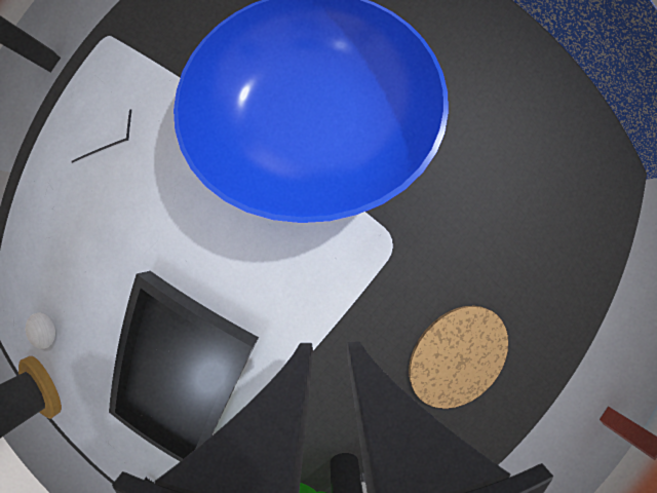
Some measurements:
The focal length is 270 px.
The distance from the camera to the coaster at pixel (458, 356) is 7 inches.
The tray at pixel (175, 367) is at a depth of 7 inches.
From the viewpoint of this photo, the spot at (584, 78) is 7 inches away.
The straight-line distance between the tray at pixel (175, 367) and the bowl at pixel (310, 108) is 9 inches.
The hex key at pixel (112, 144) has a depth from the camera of 7 inches.
